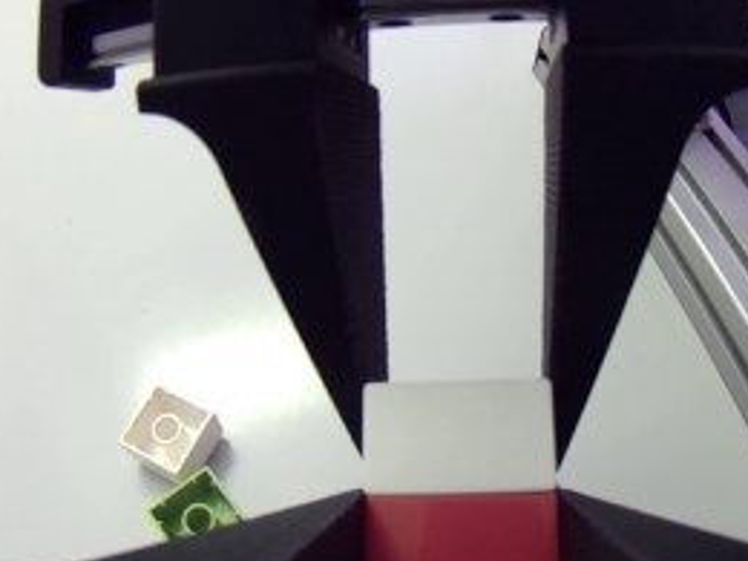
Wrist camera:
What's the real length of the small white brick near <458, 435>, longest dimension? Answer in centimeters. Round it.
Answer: It's 3 centimetres long.
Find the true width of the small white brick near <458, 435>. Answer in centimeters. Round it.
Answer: I'd estimate 2 centimetres.
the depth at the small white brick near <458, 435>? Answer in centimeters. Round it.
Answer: Somewhere near 11 centimetres.
